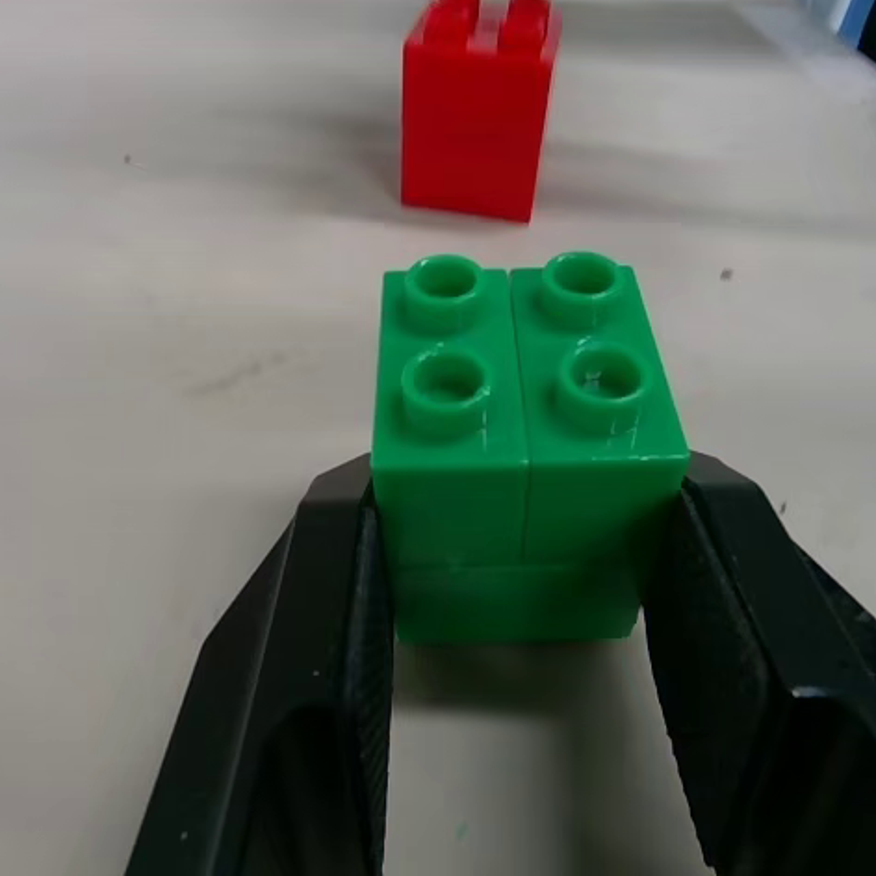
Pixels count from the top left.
> With view-space z negative in front of the camera, would the red cube at pixel (x=477, y=64) or the green cube at pixel (x=450, y=429) have a z of greater magnitude? Select the red cube at pixel (x=477, y=64) or the green cube at pixel (x=450, y=429).
1: the green cube 2: the red cube
2
> Suppose the image is a map with north at the top. Is the red cube at pixel (x=477, y=64) north of the green cube at pixel (x=450, y=429)?
1: no 2: yes
2
> Would a stick that only spans the distance from the camera to the green cube at pixel (x=450, y=429) be long enough to touch the red cube at pixel (x=477, y=64) from the camera?
1: yes 2: no
2
